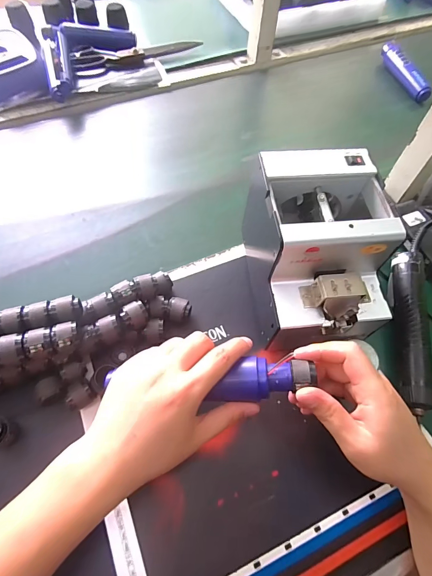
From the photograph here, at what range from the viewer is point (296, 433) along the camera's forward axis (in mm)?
357

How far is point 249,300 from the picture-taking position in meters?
0.43

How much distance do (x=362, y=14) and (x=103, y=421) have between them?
1013mm

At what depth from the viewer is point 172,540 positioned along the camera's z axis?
1.007 ft

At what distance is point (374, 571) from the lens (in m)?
0.30

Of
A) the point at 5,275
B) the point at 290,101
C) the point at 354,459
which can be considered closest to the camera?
the point at 354,459

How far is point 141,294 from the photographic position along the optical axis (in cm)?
37.3

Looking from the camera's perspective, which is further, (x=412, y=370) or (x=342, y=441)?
(x=412, y=370)

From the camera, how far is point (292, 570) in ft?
0.98

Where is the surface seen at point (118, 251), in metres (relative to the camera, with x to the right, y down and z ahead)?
(-0.139, -0.052, 0.467)

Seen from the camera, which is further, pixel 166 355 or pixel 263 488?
pixel 263 488

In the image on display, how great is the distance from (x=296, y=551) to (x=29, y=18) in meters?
1.02

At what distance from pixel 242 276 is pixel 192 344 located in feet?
0.59

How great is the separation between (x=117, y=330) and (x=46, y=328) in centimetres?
6.9

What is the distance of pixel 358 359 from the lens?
0.884 feet

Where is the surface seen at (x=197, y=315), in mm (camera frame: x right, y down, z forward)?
(-24, 35, 417)

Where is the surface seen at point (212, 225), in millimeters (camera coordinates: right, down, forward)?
(-5, -95, 497)

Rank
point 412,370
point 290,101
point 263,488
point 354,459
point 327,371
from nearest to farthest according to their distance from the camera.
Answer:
point 354,459, point 327,371, point 263,488, point 412,370, point 290,101

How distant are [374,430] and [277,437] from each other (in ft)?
0.39

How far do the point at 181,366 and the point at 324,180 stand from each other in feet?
0.81

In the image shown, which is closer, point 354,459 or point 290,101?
point 354,459

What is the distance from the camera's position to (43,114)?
1.979 feet

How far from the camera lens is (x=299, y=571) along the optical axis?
0.978ft
